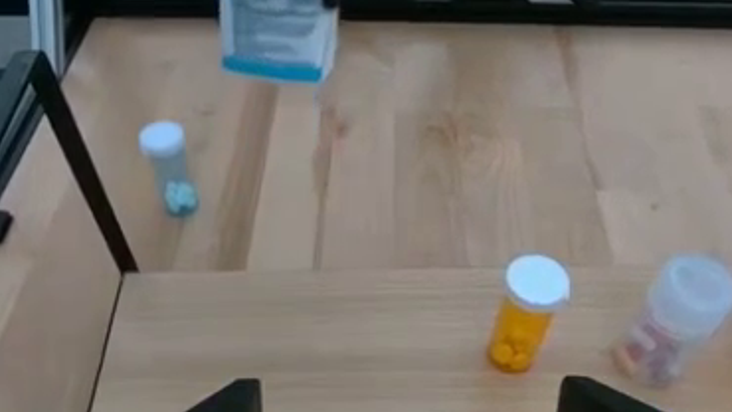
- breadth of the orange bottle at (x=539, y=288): 2.3 cm
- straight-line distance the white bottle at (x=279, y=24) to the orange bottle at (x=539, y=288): 15.5 cm
